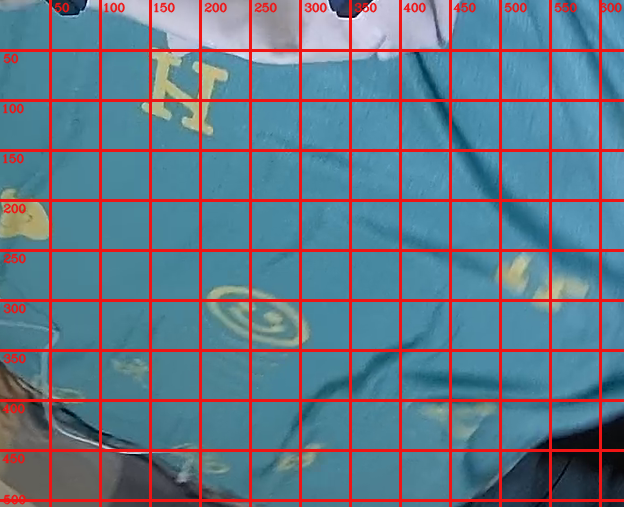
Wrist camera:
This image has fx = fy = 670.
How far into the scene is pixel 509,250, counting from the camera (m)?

The camera is 0.333 m from pixel 509,250.

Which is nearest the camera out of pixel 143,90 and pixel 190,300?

Pixel 143,90 is the nearer one.

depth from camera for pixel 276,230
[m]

Pixel 276,230 sits about 0.395 m away.

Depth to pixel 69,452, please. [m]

Close to 0.888 m.

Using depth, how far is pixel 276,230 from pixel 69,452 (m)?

~0.658 m

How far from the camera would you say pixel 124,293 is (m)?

0.539 m.

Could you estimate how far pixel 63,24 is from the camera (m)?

Pixel 63,24 sits about 0.333 m away.

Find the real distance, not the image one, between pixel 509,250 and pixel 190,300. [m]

Close to 0.261 m.

